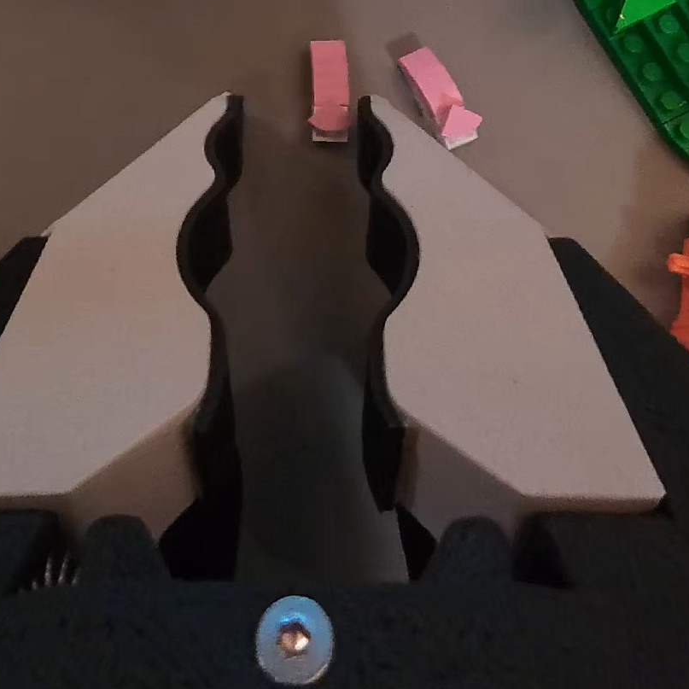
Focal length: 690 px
1. Compute the depth of the spot at pixel (118, 65) in camera coordinates.
Around 14.4 centimeters
2. Determine the additional camera distance of the spot at pixel (330, 290) over the spot at pixel (146, 425).
Around 7.6 centimeters
3. distance camera the spot at pixel (681, 270)
Around 15.1 centimeters
4. Calculate the distance from the spot at pixel (146, 425) to the spot at pixel (357, 381).
Around 7.9 centimeters
